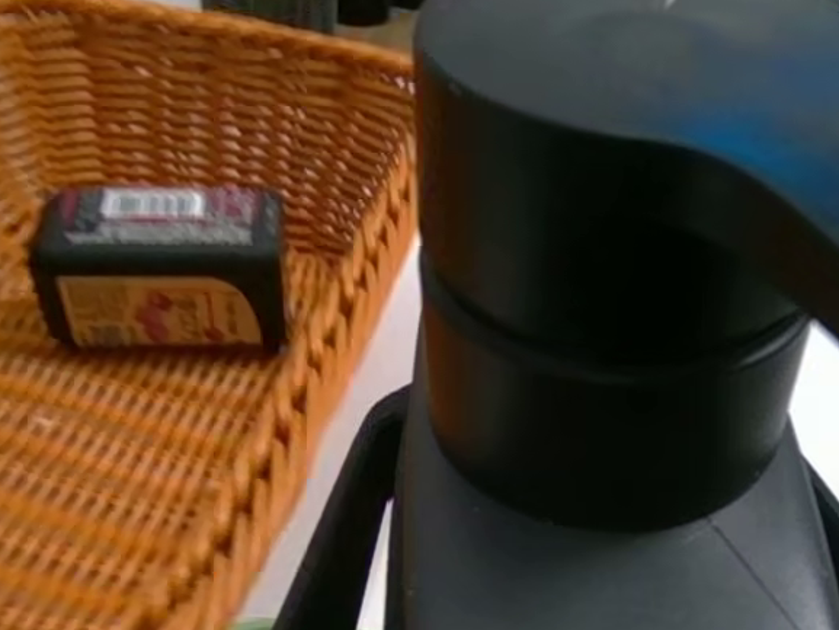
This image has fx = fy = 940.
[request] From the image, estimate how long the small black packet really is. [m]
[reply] Approx. 0.079 m
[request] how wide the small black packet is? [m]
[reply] Approx. 0.055 m
